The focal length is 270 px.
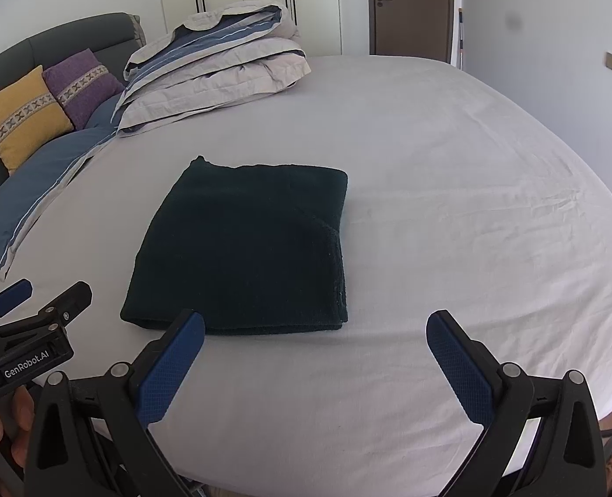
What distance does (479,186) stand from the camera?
1.162 feet

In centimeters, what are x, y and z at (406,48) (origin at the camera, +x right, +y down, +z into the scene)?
(97.3, -194.8, 199.3)

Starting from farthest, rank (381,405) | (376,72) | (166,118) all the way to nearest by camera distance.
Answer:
(376,72), (166,118), (381,405)

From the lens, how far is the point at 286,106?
63.6 cm

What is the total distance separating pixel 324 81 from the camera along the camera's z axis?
2.603ft

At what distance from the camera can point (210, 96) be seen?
672 mm

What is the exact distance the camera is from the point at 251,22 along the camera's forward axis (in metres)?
0.61

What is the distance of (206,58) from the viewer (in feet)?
2.11

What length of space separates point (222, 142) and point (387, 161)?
0.34 metres

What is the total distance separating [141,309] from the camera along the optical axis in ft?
0.76

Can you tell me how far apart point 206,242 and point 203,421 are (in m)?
0.18

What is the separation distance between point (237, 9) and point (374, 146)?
66.9cm

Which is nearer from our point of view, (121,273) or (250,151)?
(121,273)

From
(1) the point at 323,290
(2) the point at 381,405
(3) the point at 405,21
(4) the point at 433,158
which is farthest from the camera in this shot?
(3) the point at 405,21

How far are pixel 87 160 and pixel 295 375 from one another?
93.5 cm

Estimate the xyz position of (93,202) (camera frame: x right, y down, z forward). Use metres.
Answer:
(-0.463, -0.093, 0.453)

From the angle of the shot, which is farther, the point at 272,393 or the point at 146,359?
the point at 272,393

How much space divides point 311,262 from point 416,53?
2825 millimetres

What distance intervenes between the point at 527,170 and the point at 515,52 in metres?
1.73

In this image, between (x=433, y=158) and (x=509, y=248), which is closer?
(x=509, y=248)

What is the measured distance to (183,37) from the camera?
65.3 cm

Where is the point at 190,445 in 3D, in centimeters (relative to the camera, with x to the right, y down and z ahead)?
(-9.8, 16.7, 16.8)

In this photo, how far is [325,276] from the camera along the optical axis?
0.777ft
